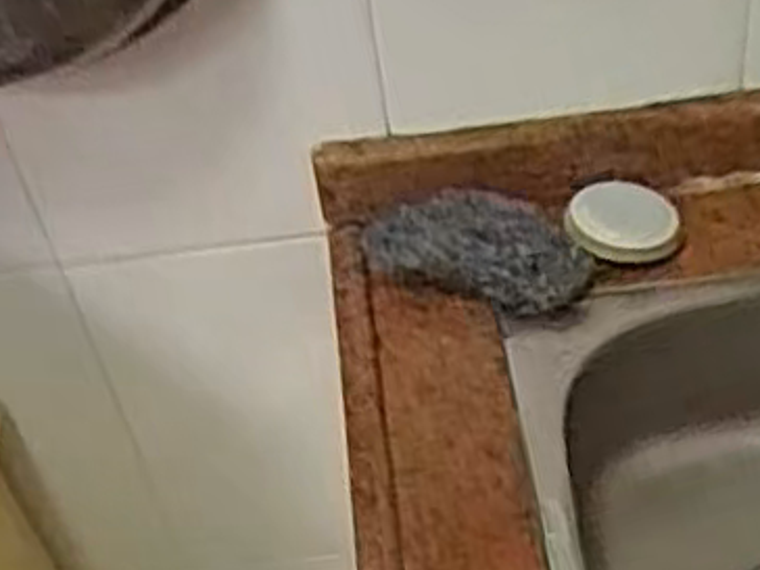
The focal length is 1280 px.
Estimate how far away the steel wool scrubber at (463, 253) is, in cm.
88.3
